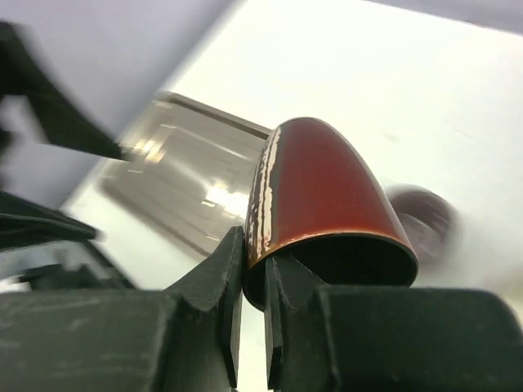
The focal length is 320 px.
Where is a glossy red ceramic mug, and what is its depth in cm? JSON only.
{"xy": [320, 208], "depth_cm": 11.2}
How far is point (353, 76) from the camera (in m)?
0.58
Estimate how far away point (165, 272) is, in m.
0.55
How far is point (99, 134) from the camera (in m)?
0.27
